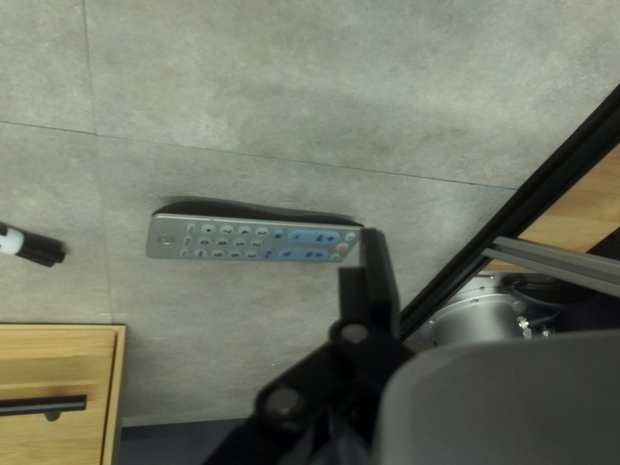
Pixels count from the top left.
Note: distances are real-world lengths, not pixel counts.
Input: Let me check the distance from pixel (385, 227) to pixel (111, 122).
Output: 8.4 inches
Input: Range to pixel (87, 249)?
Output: 14.1 inches
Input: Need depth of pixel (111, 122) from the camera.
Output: 10.5 inches
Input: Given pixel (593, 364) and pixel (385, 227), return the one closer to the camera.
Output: pixel (593, 364)
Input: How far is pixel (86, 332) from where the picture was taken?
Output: 17.5 inches
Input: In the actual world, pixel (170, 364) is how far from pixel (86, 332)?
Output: 5.6 inches
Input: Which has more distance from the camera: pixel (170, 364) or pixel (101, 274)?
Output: pixel (170, 364)
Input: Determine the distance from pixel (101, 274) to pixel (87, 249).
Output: 1.4 inches
